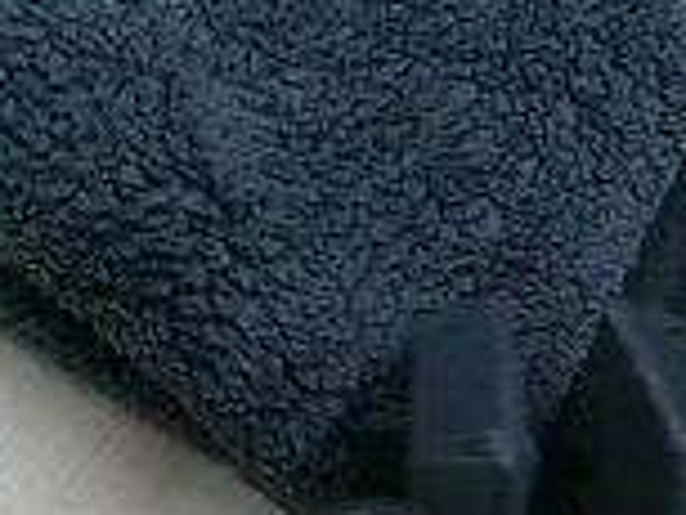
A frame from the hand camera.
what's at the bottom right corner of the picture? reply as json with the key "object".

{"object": "dark gripper fingers"}

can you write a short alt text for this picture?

a dark, fluffy piece of fabric lies on a pale surface, with black gripper fingers at the lower right.

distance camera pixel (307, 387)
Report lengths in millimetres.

Roughly 95 mm from the viewpoint.

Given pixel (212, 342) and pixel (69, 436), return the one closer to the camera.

Pixel (212, 342) is nearer the lens.

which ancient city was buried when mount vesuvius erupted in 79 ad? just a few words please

pompeii, along with herculaneum

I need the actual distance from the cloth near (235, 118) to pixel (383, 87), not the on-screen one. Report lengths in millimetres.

Around 20 mm.

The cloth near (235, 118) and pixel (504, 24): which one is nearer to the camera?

The cloth near (235, 118) is nearer the lens.

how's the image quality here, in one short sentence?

it's fairly soft and blurry, with dim lighting.

